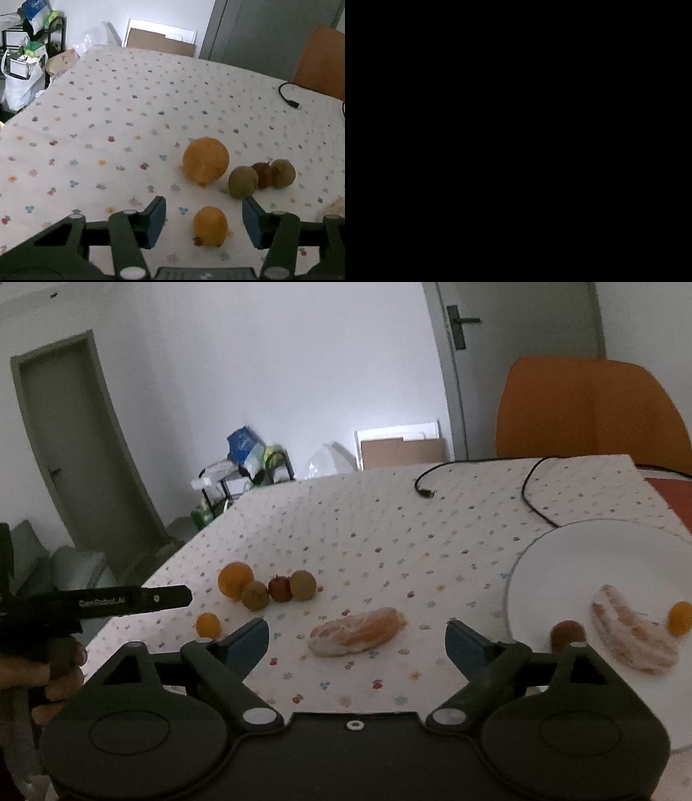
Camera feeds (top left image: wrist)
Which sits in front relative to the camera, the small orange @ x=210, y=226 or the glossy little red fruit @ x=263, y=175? Going with the small orange.
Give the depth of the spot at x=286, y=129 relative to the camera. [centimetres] It's about 30.7 cm away.
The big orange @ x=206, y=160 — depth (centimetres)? Depth: 19.3 cm.
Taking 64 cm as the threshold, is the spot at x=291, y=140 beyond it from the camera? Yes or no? No.
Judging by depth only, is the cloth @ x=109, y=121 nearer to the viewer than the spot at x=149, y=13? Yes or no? Yes.
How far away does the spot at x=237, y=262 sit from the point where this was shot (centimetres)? 15.2 cm.
